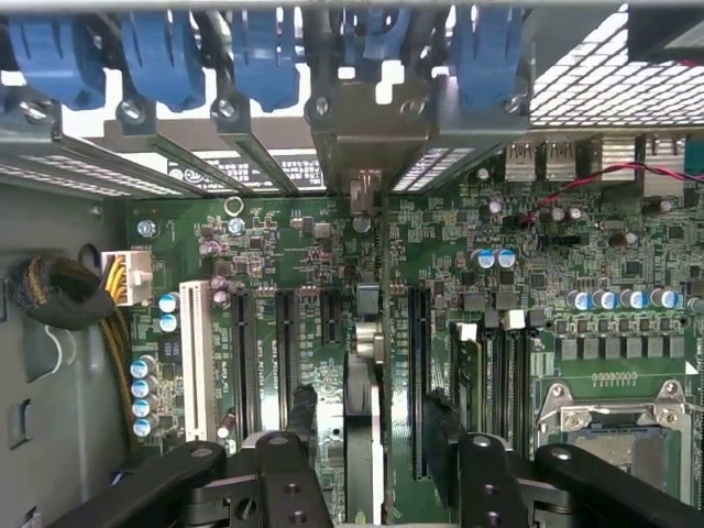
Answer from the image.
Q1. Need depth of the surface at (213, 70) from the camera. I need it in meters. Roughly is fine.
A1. 0.09m.

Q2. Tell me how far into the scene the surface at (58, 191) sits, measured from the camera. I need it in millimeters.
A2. 158mm.

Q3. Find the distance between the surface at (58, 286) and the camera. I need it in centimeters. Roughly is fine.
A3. 15cm.

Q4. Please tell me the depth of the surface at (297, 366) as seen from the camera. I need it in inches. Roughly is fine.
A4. 8in.

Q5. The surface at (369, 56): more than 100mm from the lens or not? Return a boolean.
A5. False

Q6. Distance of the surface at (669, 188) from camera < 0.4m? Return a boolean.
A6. True

